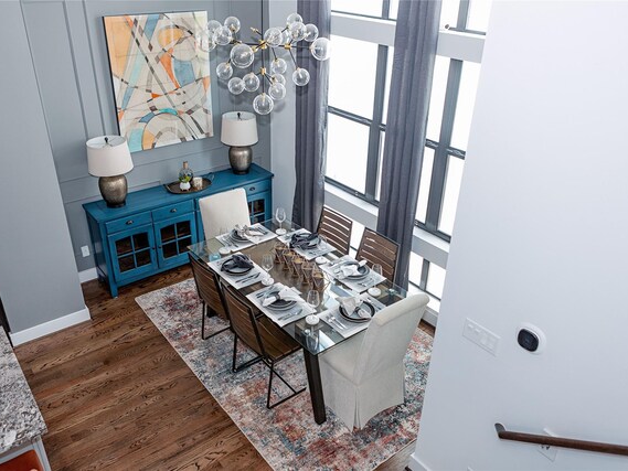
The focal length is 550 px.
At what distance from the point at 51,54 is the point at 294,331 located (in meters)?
3.49

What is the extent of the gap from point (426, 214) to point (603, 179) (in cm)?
293

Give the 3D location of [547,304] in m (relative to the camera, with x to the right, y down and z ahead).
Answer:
(1.13, 0.34, 2.69)

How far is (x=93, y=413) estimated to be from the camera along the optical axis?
4.35 metres

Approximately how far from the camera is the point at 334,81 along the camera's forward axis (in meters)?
5.93

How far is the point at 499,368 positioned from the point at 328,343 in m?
1.27

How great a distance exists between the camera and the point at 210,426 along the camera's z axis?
4254 millimetres

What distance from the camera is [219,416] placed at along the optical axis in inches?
171

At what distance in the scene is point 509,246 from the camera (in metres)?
2.78

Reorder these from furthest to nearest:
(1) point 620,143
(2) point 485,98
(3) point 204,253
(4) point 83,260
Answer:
(4) point 83,260 > (3) point 204,253 > (2) point 485,98 > (1) point 620,143

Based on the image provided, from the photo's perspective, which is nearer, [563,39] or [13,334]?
[563,39]

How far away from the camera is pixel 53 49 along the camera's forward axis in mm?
5065

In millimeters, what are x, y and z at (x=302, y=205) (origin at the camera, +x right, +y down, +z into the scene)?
(-129, -345, 6354)

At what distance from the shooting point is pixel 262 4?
6.21m

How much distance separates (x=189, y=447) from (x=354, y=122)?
3552 mm

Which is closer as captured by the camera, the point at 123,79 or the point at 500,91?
the point at 500,91

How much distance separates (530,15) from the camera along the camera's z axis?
7.81 feet

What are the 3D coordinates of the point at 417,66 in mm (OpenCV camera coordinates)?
(856, -1395, 4562)

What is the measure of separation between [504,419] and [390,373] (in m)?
1.21

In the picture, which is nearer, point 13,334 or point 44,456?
point 44,456

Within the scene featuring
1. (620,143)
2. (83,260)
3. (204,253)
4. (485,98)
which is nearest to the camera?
(620,143)

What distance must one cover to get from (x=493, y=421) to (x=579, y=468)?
52cm

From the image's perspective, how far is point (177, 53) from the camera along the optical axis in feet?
18.9
